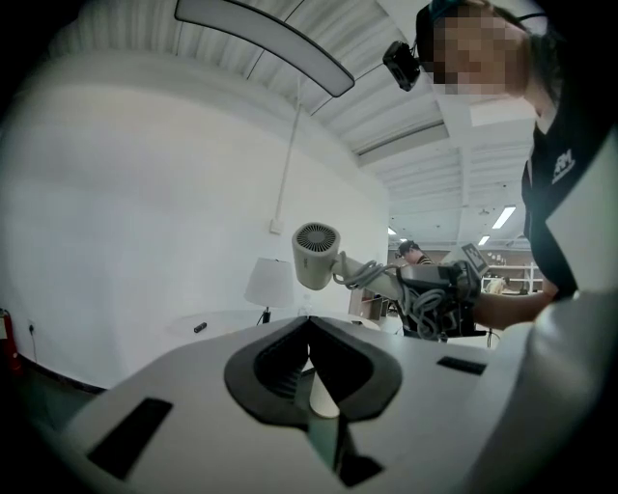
What distance separates the spot at (x=434, y=168) from the camera? Use meters. 1.560 meters
Can you tell how far the spot at (x=288, y=214) is from the camera? Use meters. 1.113 meters
how far away is the spot at (x=437, y=186) from the camera in this shot
Use meters. 1.897 meters
What's the depth to the spot at (x=218, y=325)? Use meters. 0.613 meters
Which is further off, the spot at (x=284, y=161) or the spot at (x=230, y=289)? the spot at (x=284, y=161)
Let me know whether the spot at (x=355, y=126) is farther from the camera than 0.6 meters. yes
